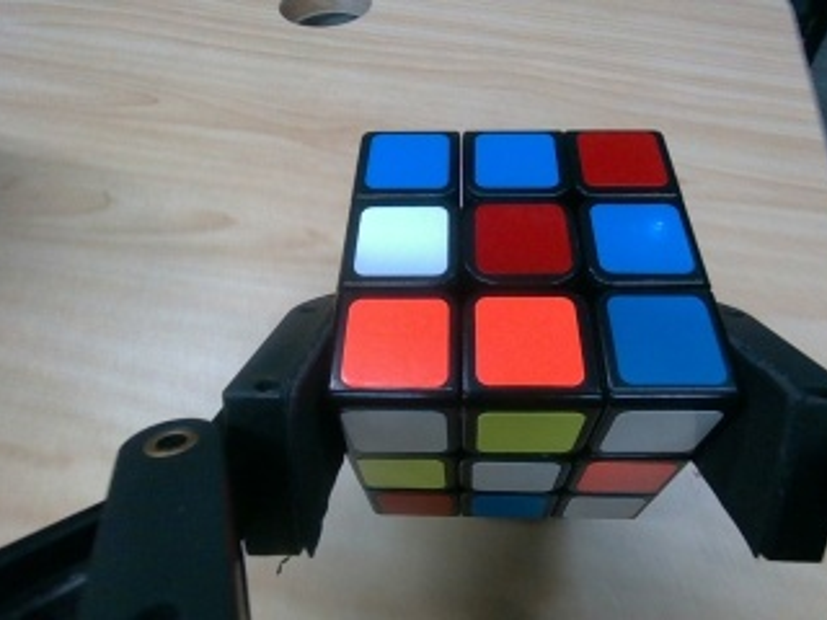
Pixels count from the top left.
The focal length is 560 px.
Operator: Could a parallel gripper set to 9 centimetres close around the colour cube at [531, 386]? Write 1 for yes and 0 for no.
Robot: 1
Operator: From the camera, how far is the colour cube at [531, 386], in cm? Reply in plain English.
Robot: Around 7.1 centimetres.
